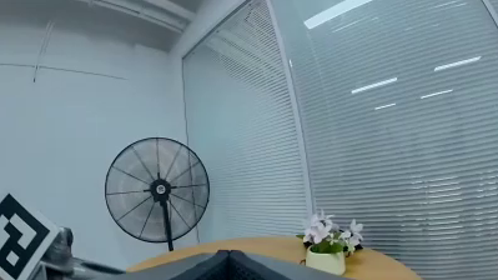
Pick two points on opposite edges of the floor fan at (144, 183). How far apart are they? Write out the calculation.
True size ≈ 75.6 cm
Edges: (110, 166), (203, 213)
Size in pixels = √((203 - 110)² + (213 - 166)²) = 104 px
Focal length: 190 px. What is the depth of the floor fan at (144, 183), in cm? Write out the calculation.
Distance from the camera = focal length × true size / size in pixels = 190 × 75.6 / 104 = 138.1 cm
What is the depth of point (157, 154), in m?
1.364
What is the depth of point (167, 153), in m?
1.384
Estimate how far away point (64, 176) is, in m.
1.158
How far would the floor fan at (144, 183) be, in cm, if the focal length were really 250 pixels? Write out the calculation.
Distance from the camera = focal length × true size / size in pixels = 250 × 75.6 / 104 = 181.7 cm
